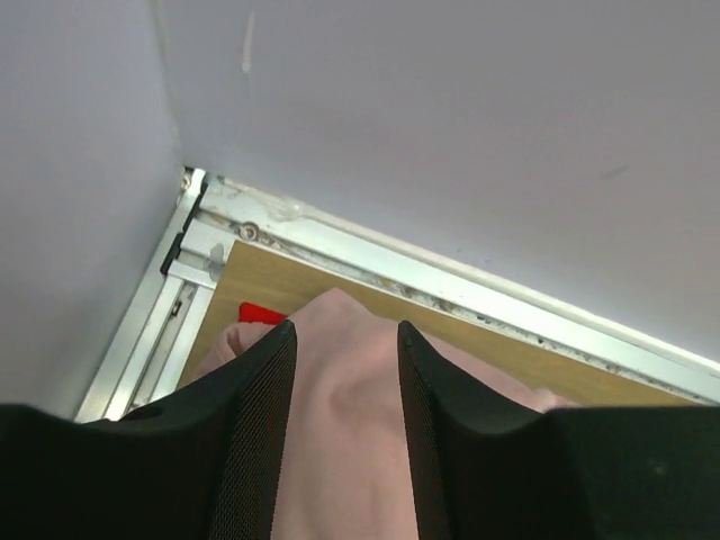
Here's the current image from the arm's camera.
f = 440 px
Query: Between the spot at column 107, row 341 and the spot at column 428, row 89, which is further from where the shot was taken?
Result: the spot at column 107, row 341
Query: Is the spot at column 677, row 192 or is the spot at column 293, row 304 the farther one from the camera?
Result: the spot at column 293, row 304
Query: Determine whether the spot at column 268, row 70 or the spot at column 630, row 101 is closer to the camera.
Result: the spot at column 630, row 101
